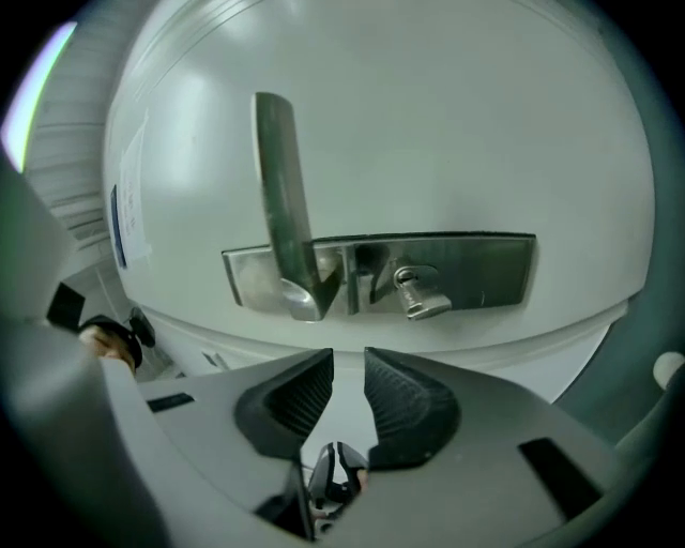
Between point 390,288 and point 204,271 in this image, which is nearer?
point 390,288

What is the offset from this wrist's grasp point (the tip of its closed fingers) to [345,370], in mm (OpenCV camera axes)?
(9, 181, 237)

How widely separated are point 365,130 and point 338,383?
537mm

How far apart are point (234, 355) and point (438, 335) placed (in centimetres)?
58.5

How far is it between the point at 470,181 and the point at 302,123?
0.784ft

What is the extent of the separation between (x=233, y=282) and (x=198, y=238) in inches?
4.81

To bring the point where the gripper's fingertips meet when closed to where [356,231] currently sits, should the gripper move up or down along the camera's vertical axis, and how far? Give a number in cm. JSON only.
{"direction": "up", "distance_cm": 10.7}

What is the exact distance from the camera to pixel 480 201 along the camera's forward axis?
0.165 m

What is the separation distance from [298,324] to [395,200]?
24.8 cm

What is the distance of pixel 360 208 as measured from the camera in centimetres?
20.4

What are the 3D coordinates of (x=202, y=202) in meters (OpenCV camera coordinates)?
(-0.263, -0.128, 0.230)

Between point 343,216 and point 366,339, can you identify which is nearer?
point 343,216

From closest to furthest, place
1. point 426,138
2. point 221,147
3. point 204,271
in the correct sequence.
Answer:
point 426,138, point 221,147, point 204,271

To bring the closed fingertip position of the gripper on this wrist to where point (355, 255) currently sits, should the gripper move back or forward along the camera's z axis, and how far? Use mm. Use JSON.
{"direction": "forward", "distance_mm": 86}

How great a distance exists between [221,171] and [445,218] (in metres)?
0.353

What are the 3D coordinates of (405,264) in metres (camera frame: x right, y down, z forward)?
(0.071, -0.008, 0.182)

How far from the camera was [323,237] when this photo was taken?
0.736ft

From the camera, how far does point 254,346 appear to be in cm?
38.4

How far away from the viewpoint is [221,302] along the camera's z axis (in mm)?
296

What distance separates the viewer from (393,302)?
20.1cm

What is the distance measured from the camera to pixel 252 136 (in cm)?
17.8

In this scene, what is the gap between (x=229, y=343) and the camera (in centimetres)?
41.5

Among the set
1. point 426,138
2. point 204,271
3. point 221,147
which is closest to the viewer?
point 426,138

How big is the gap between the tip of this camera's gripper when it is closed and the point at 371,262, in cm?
11.2

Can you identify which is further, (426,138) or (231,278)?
(231,278)

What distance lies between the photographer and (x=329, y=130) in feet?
0.580

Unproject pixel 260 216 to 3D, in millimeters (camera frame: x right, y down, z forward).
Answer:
(-127, -83, 223)
